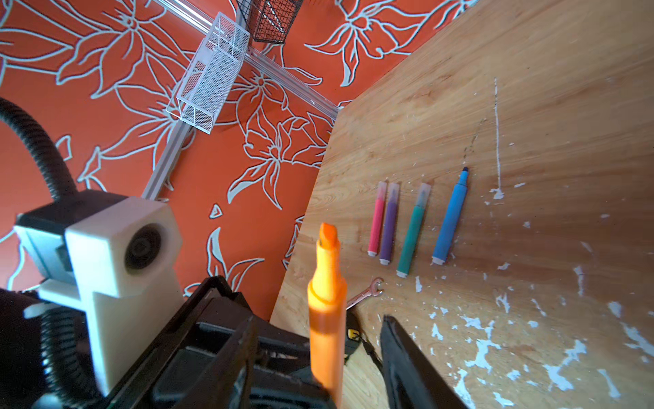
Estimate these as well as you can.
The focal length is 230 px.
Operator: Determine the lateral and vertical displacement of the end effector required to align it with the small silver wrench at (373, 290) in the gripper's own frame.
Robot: Shift 8.9 cm to the right and 19.9 cm down.
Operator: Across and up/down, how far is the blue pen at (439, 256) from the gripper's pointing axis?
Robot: Aligning the claw with the blue pen at (439, 256) in the tool frame takes 15.0 cm to the right and 9.9 cm down.
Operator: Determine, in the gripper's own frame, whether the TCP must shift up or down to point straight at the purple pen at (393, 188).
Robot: In the gripper's frame, the vertical direction toward the purple pen at (393, 188) is down.
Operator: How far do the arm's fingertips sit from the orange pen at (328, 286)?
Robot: I estimate 2.8 cm.
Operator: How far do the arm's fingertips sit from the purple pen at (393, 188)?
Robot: I estimate 34.6 cm.
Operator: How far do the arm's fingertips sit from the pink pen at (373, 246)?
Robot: I estimate 31.5 cm.
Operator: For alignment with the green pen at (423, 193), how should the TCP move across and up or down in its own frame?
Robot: The sideways and vertical offset from the gripper's axis to the green pen at (423, 193) is 15.9 cm to the right and 6.1 cm down.
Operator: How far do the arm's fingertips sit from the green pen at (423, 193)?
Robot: I estimate 29.9 cm.
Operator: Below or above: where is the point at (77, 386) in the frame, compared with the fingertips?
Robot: The point at (77, 386) appears below the fingertips in the frame.
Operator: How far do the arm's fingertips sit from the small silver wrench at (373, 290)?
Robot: I estimate 29.6 cm.
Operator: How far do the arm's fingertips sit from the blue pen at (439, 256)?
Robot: I estimate 23.9 cm.
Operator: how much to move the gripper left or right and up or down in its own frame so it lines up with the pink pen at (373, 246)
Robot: To center the pink pen at (373, 246) on the tool axis, the gripper moves 9.6 cm to the right and 15.9 cm down.
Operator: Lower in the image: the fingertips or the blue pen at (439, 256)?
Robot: In the image, the fingertips appear lower than the blue pen at (439, 256).
